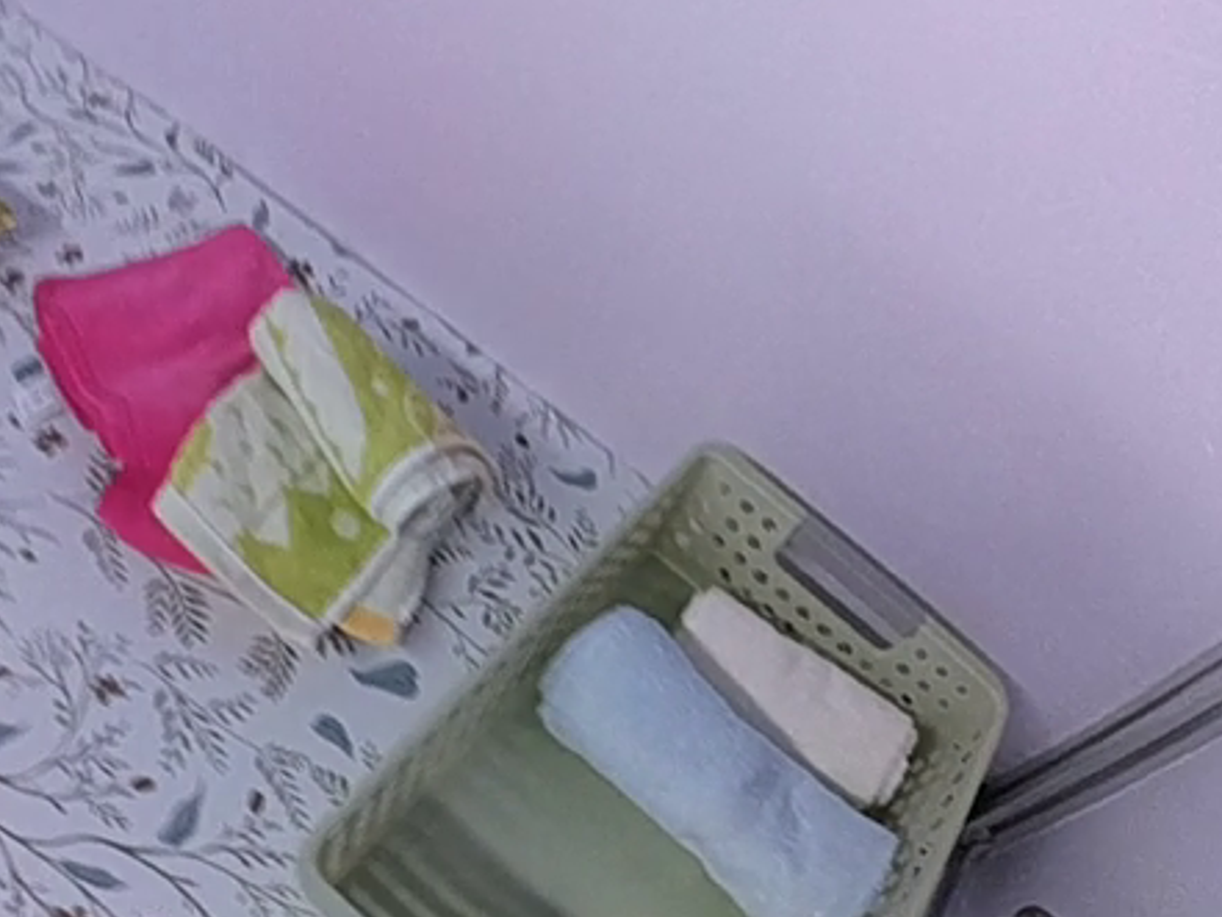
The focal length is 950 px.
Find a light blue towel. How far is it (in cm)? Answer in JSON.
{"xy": [788, 851], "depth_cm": 37.5}
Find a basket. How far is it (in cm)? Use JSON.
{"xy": [536, 915], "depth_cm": 38.4}
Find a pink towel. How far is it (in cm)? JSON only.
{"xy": [142, 342], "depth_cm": 46.3}
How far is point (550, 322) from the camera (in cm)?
52.3
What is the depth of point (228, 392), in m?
0.427
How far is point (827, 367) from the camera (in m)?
0.437
